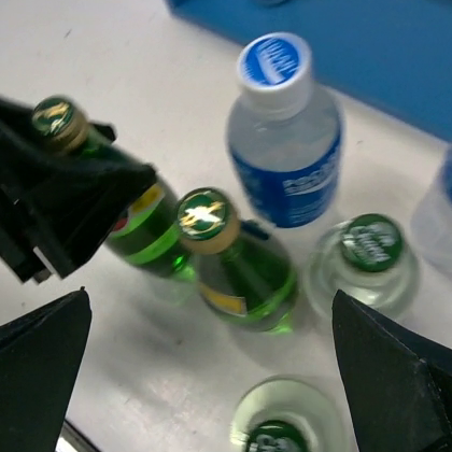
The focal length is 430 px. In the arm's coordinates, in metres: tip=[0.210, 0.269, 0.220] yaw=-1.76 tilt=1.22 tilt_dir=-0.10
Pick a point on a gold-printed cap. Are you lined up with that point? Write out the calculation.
Gold-printed cap: at (209, 223)
Where the gripper would land, going straight down: (283, 355)
Gap right in the image ≈ -0.007 m
Gap up in the image ≈ 0.039 m
Image right, in the arm's axes = (cos(yaw), sin(yaw)) = (cos(-1.76), sin(-1.76)) = (-0.188, -0.982)
Image up, in the arm's axes = (-sin(yaw), cos(yaw)) = (0.982, -0.188)
Move = gap right * image right + gap up * image up = -0.007 * (-0.188, -0.982) + 0.039 * (0.982, -0.188) = (0.040, 0.000) m
Goal = tip + move = (0.210, 0.269) + (0.040, 0.000) = (0.250, 0.269) m
Length of the move = sqrt(0.040^2 + 0.000^2) = 0.040 m
Lined up (within 0.02 m)? 0.040 >= 0.02, so no
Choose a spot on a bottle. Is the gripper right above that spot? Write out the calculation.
Bottle: at (287, 438)
Where the gripper would land, going straight down: (283, 355)
Gap right in the image ≈ 0.020 m
Gap up in the image ≈ -0.047 m
Image right, in the arm's axes = (cos(yaw), sin(yaw)) = (cos(-1.76), sin(-1.76)) = (-0.188, -0.982)
Image up, in the arm's axes = (-sin(yaw), cos(yaw)) = (0.982, -0.188)
Move = gap right * image right + gap up * image up = 0.020 * (-0.188, -0.982) + (-0.047) * (0.982, -0.188) = (-0.050, -0.011) m
Goal = tip + move = (0.210, 0.269) + (-0.050, -0.011) = (0.160, 0.258) m
Length of the move = sqrt((-0.050)^2 + (-0.011)^2) = 0.051 m
Lined up (within 0.02 m)? 0.051 >= 0.02, so no
